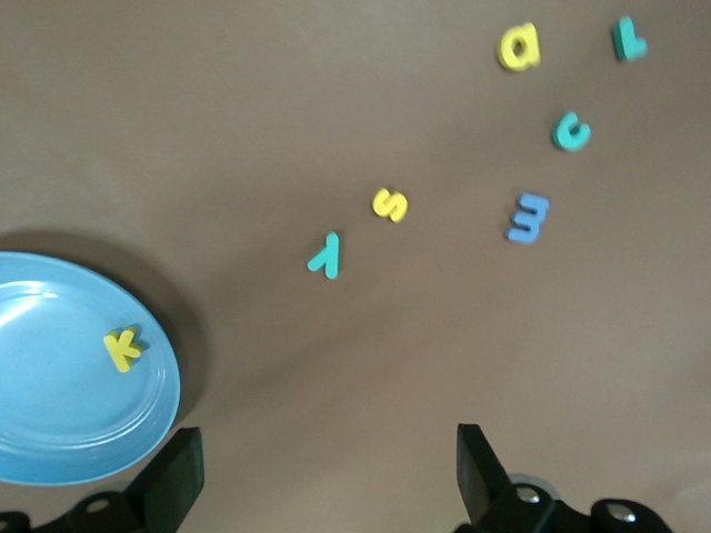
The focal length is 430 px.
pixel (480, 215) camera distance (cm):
33.2
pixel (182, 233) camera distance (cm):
30.7
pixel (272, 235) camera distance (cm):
31.6
